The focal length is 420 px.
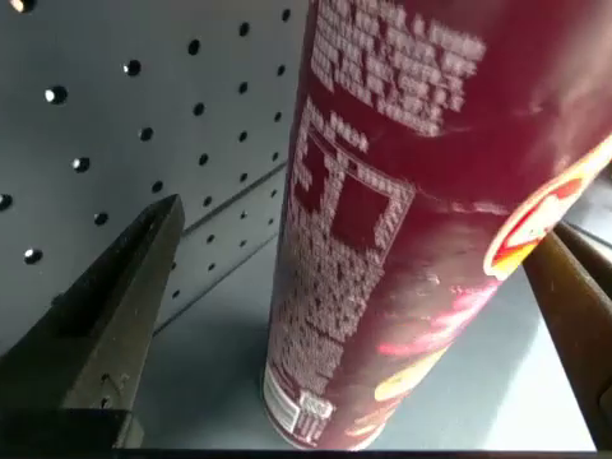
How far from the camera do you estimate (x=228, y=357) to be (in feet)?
0.65

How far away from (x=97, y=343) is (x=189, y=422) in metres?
0.12

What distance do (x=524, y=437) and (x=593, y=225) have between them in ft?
0.58

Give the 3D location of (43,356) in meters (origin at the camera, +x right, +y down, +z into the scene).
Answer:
(-0.045, 0.022, 0.072)

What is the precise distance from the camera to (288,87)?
0.20m

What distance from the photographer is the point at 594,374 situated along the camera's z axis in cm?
8.5

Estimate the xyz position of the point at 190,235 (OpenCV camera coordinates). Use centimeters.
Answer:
(-5.5, 0.3, 20.2)

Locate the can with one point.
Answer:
[417, 218]

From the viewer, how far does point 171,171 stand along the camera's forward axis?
172 mm

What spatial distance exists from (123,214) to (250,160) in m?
0.07

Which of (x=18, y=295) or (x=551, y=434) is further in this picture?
(x=551, y=434)

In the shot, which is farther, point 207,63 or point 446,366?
point 446,366

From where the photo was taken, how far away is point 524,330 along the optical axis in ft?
0.71

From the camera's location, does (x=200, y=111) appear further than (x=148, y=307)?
Yes

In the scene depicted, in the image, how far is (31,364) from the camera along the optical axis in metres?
0.07

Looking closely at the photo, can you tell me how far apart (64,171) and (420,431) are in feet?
0.54

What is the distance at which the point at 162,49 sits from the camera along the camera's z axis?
13.9cm

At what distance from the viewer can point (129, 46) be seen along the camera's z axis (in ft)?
0.43
